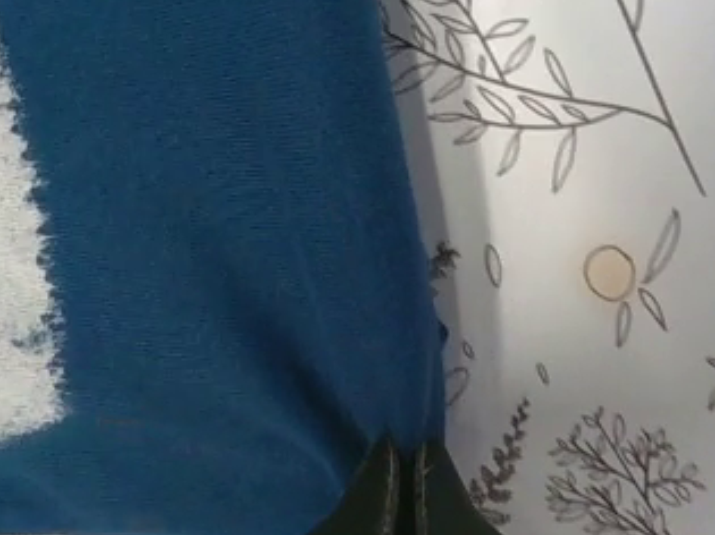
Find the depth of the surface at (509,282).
14.5 centimetres
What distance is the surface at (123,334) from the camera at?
17.2 centimetres
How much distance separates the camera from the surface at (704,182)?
13.0 centimetres
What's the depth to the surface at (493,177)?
14.4 centimetres
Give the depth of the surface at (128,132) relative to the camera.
16.4 centimetres
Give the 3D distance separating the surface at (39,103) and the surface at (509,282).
9.3 centimetres
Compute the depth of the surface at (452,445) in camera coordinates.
15.3 centimetres
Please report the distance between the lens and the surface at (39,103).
17.1 centimetres
